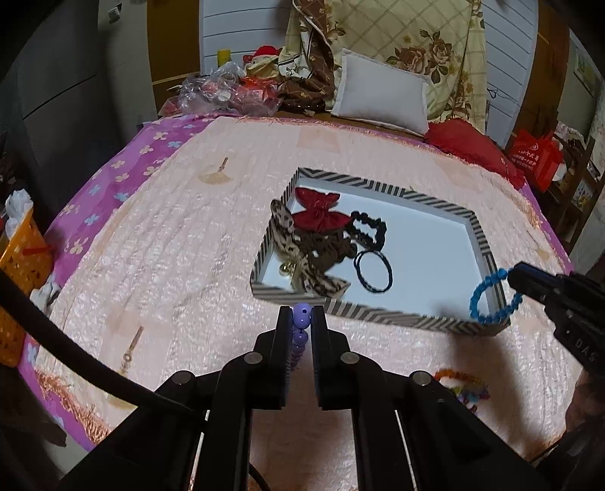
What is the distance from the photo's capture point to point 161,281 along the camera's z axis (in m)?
0.253

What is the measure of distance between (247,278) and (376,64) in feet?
3.375

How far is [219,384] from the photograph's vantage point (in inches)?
2.53

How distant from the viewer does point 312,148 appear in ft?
1.609

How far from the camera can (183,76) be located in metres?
0.833

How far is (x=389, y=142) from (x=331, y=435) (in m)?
0.648

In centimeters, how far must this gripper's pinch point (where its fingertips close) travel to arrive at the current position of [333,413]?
12.7

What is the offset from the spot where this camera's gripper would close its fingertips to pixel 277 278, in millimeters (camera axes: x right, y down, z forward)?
(-29, -7, 134)

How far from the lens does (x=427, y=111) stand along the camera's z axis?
2.514ft

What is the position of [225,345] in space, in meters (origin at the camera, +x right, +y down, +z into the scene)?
(-0.079, 0.094, 0.214)

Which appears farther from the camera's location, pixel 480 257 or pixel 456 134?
pixel 456 134

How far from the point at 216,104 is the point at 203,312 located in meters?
0.850

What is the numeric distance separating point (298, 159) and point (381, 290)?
0.320 m

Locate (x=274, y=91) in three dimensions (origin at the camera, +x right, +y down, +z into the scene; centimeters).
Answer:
(-10.9, -63.0, 73.8)

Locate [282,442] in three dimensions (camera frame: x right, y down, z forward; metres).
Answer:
(-0.018, 0.169, 0.157)

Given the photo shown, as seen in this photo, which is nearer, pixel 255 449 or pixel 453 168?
pixel 255 449

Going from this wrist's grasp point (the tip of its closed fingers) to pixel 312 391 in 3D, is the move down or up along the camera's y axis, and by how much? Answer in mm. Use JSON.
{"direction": "down", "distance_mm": 96}

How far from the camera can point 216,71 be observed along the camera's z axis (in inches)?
27.14

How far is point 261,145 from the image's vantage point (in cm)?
48.7

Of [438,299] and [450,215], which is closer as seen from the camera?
[438,299]

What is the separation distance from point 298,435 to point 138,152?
678 mm

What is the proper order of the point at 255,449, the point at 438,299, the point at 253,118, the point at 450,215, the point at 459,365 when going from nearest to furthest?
the point at 255,449
the point at 459,365
the point at 438,299
the point at 450,215
the point at 253,118

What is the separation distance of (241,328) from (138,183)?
15.83 inches

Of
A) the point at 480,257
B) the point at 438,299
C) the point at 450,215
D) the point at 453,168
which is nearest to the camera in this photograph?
the point at 438,299

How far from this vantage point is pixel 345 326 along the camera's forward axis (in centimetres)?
23.7

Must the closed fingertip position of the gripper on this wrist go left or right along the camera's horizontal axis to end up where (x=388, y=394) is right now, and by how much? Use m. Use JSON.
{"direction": "right", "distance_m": 0.026}

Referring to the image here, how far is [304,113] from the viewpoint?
30.09 inches
